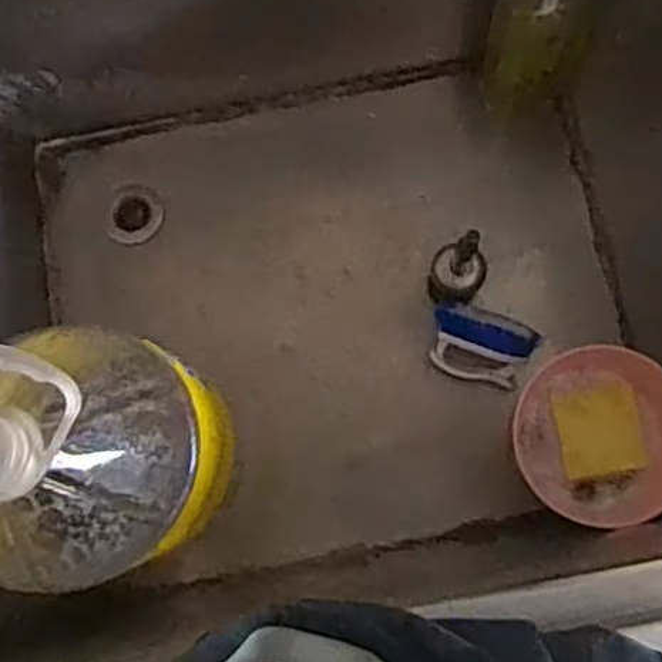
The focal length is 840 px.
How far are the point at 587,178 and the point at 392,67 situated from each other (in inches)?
10.05

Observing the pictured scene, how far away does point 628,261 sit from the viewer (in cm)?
90.9

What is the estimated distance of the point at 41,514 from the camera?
0.544 meters

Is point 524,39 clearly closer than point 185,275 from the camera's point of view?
Yes

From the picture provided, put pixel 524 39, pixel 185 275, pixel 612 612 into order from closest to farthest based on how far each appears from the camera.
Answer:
pixel 612 612
pixel 524 39
pixel 185 275

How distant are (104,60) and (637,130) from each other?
574 millimetres

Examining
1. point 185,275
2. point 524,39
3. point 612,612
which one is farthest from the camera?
point 185,275

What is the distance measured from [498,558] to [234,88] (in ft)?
1.968

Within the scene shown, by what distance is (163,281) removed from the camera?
960 mm

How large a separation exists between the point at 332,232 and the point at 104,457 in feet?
1.484

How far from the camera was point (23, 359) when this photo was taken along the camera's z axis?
0.502 metres

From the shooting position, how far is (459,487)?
91.1 centimetres

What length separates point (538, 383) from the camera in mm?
782

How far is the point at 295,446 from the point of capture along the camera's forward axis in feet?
2.992

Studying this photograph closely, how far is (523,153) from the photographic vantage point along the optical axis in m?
0.939

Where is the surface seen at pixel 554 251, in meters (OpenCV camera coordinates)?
(0.255, -0.092, 0.948)

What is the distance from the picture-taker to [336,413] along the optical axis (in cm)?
90.9

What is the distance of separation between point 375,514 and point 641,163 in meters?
0.465

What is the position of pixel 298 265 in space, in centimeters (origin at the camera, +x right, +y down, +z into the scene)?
(-3.6, -7.5, 94.0)

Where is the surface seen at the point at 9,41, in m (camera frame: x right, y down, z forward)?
(-0.321, -0.290, 0.836)

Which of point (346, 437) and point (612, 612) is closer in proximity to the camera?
point (612, 612)

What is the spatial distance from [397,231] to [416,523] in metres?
0.319

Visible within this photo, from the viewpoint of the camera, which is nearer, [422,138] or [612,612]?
[612,612]
